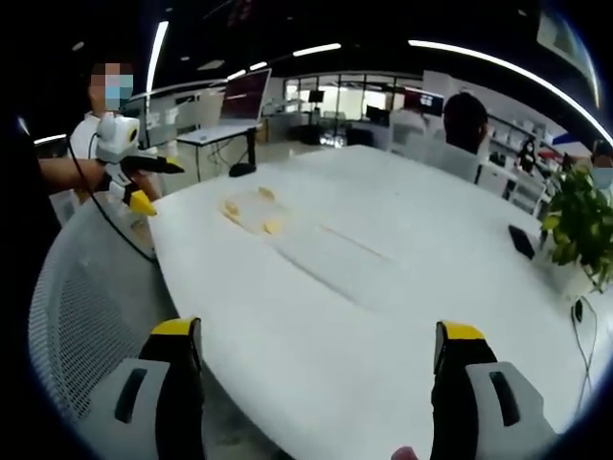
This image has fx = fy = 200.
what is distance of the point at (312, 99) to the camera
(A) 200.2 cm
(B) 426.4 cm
B
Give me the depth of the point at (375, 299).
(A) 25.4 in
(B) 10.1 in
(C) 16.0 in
B
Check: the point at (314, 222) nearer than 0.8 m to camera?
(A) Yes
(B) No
A
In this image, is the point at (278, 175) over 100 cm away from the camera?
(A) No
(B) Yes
A
